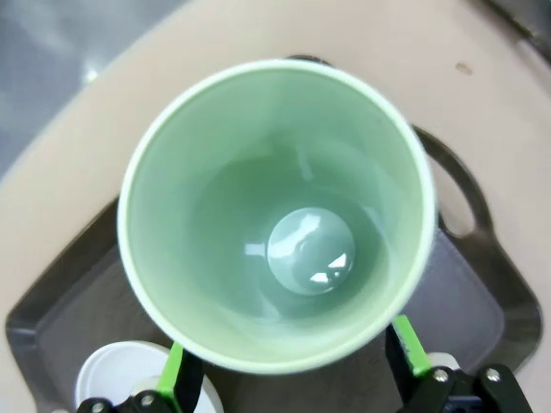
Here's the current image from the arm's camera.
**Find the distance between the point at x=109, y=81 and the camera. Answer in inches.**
Roughly 11.4 in

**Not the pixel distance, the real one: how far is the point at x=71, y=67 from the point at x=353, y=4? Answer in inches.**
Roughly 60.0 in

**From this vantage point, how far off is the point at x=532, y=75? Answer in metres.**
Roughly 0.262 m

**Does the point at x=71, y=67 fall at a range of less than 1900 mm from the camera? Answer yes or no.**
Yes

